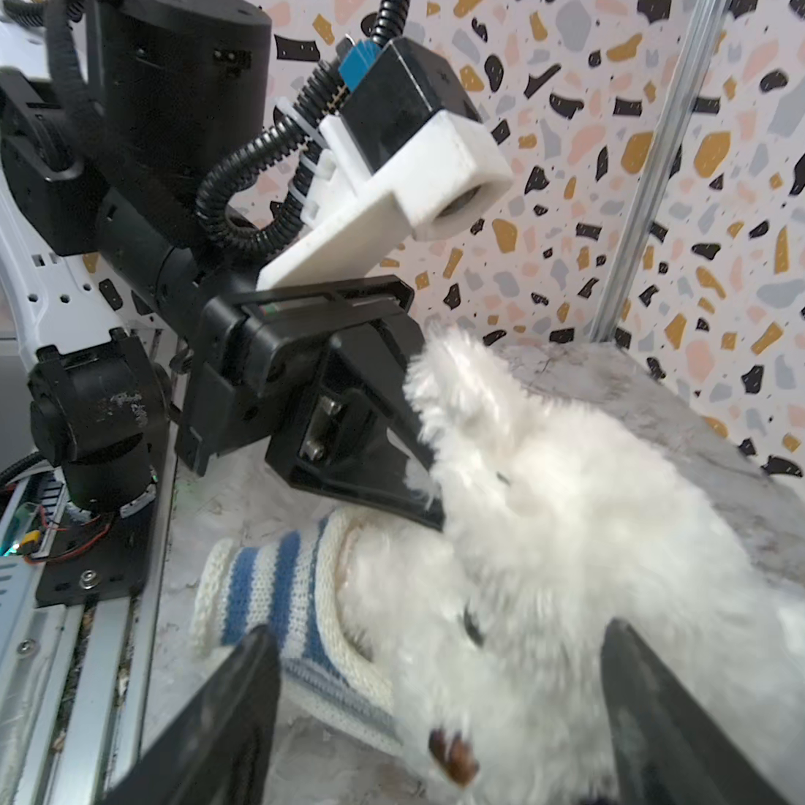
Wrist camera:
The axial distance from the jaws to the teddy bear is 0.049 m.
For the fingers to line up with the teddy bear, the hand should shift 0.007 m left.
